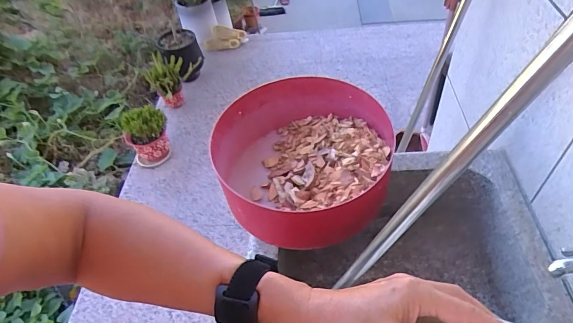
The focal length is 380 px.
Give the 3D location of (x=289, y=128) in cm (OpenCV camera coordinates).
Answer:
(0.7, -7.7, 88.1)

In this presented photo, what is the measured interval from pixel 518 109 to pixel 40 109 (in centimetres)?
253.2

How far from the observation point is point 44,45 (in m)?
2.457

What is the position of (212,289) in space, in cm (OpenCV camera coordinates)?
(-5.9, 10.3, 30.4)

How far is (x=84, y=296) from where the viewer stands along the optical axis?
4.732ft

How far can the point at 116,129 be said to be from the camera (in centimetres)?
223.5

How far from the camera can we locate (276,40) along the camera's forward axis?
2.433 meters

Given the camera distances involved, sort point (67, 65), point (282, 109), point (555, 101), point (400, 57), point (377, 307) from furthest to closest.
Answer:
point (67, 65)
point (400, 57)
point (282, 109)
point (555, 101)
point (377, 307)

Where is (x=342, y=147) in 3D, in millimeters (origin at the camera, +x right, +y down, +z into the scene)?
(113, -28, 749)

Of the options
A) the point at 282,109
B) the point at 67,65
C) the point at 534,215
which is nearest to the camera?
the point at 534,215

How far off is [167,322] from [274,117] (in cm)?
93.7

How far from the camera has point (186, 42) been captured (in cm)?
203.4

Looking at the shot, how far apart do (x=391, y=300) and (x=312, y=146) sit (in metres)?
0.545

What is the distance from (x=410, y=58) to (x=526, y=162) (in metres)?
1.678

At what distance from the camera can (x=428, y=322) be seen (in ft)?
0.941

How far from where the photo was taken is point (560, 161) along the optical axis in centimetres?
59.8

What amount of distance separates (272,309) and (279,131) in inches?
24.62

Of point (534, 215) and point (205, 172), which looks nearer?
point (534, 215)

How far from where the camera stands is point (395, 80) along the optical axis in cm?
211.4

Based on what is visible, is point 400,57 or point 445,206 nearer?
point 445,206

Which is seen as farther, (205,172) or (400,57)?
(400,57)

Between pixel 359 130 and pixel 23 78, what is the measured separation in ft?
7.512

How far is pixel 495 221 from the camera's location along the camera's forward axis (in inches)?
29.33
